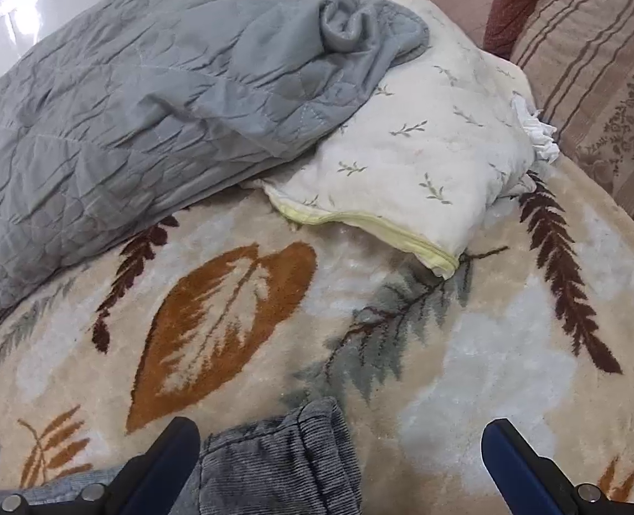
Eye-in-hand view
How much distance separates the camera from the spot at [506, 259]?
8.3 inches
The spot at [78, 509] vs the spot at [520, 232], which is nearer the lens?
The spot at [78, 509]
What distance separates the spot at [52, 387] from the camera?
8.0 inches
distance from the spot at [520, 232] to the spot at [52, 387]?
15.5 inches
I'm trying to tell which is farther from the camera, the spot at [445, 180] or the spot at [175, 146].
The spot at [175, 146]
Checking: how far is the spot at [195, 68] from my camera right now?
9.2 inches
